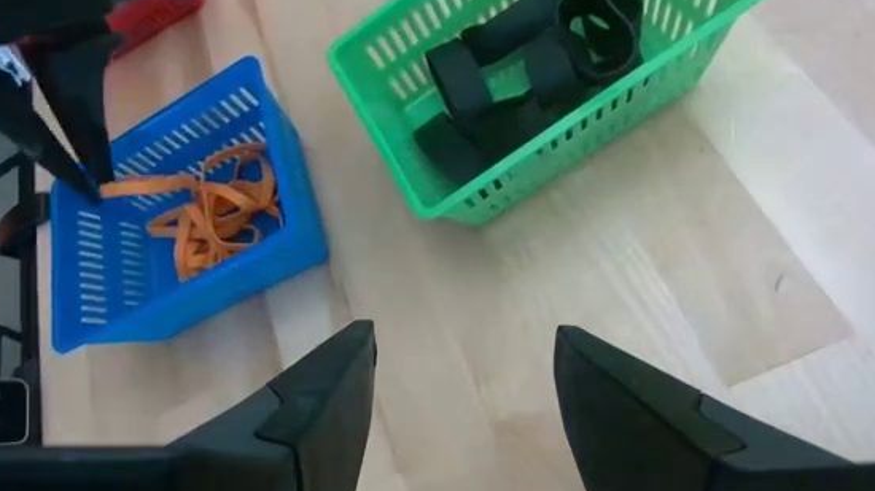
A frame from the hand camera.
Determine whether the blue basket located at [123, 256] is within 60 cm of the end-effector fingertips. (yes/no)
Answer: yes
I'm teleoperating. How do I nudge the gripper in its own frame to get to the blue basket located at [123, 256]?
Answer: 19.5 cm left, 5.7 cm down, 20.1 cm forward
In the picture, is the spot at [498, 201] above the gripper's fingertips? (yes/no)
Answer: yes
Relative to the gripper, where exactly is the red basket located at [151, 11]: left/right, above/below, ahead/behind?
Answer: 21.4 cm left, 9.2 cm up, 33.0 cm forward
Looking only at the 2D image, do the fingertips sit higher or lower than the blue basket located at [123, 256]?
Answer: lower
